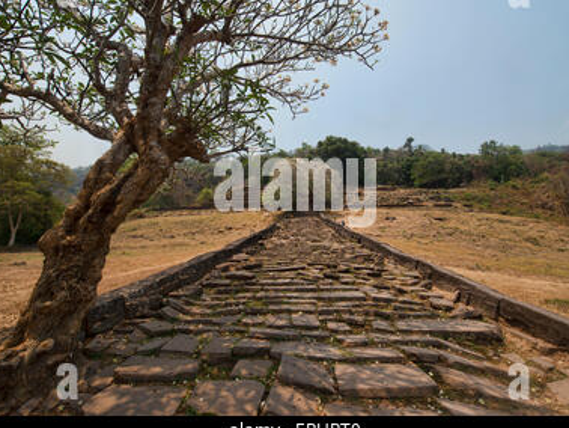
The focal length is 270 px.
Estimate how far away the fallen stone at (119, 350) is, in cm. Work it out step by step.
Endpoints: (107, 349), (134, 353)
Physical size ≈ 26.9 cm
Size in pixels = √((134 − 107)² + (353 − 349)²) = 27 px
Distance = focal length × physical size ÷ size in pixels = 270 × 26.9 ÷ 27 = 269.0 cm
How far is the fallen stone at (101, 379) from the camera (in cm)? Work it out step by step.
Endpoints: (84, 384), (114, 373)
Physical size ≈ 25.9 cm
Size in pixels = √((114 − 84)² + (384 − 373)²) = 32 px
Distance = focal length × physical size ÷ size in pixels = 270 × 25.9 ÷ 32 = 218.5 cm
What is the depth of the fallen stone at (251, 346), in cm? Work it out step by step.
Endpoints: (232, 348), (270, 347)
Physical size ≈ 36.0 cm
Size in pixels = √((270 − 232)² + (348 − 347)²) = 38 px
Distance = focal length × physical size ÷ size in pixels = 270 × 36.0 ÷ 38 = 255.8 cm
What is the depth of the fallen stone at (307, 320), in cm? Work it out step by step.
Endpoints: (291, 319), (319, 322)
Physical size ≈ 34.0 cm
Size in pixels = √((319 − 291)² + (322 − 319)²) = 28 px
Distance = focal length × physical size ÷ size in pixels = 270 × 34.0 ÷ 28 = 327.9 cm
